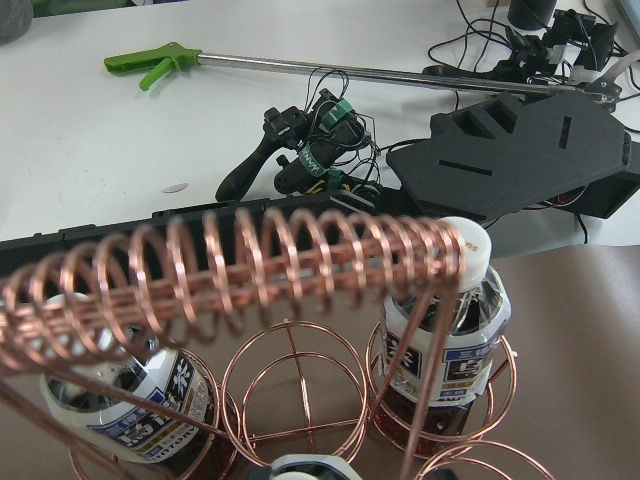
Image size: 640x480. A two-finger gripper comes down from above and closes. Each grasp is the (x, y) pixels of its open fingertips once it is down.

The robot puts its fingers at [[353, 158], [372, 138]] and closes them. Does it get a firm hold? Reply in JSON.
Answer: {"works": false, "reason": "misses"}

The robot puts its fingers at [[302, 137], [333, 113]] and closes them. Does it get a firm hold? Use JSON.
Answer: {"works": false, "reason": "misses"}

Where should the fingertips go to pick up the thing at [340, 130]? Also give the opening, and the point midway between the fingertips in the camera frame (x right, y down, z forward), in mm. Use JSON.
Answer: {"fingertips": [[324, 157], [358, 123]], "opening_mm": 64, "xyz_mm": [24, -116, 525]}

